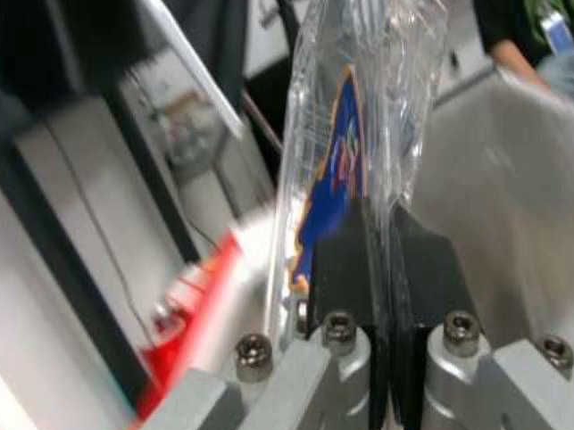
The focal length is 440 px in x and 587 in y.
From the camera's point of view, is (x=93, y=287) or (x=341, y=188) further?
(x=93, y=287)

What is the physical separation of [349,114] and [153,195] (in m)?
1.257

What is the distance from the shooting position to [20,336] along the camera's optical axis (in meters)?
0.830

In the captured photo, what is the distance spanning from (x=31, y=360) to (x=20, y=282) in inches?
4.47

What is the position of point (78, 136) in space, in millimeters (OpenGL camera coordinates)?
(-515, 147, -1135)

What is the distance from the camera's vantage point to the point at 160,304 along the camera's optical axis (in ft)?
4.057

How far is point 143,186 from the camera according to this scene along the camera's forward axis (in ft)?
4.469

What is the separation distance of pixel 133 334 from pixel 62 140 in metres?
0.386

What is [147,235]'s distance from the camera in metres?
1.309

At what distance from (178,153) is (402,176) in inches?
66.96

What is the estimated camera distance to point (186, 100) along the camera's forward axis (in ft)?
7.926

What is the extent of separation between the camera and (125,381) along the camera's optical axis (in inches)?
37.12

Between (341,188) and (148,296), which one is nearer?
(341,188)

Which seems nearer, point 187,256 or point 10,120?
point 10,120

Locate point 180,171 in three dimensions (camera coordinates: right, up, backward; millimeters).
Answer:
(-402, 123, -1718)

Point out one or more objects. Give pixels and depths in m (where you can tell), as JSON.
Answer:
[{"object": "lid", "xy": [328, 153], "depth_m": 0.165}, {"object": "container", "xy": [368, 73]}]

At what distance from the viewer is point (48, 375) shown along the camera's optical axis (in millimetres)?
864

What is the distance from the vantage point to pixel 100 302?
90.4 cm
